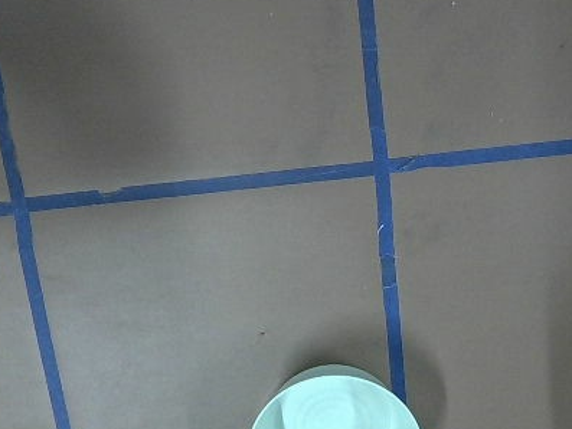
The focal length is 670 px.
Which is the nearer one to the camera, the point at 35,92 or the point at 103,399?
the point at 35,92

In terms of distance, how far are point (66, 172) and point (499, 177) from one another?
290 millimetres

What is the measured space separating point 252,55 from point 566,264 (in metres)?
0.257

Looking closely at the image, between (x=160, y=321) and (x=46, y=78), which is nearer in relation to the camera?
(x=46, y=78)

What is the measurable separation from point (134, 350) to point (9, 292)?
94mm

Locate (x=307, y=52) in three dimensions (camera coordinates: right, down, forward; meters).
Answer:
(0.014, -0.104, 0.434)

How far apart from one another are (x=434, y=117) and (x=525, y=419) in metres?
0.233

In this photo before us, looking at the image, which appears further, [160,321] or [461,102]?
[160,321]

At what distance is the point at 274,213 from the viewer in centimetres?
45.6

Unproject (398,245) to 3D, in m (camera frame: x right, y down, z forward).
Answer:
(0.078, 0.021, 0.455)

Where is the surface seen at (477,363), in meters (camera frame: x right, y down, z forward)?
(0.138, 0.108, 0.469)

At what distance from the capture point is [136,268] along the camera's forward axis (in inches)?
18.42

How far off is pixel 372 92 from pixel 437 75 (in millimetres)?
44

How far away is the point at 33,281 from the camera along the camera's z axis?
0.473 meters

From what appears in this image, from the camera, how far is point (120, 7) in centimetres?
43.5

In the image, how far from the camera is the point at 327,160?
1.465ft

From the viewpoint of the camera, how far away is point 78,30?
439mm

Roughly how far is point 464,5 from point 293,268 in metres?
0.207

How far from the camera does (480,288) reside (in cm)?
45.8

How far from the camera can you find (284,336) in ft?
1.549

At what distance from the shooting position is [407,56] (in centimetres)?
43.1
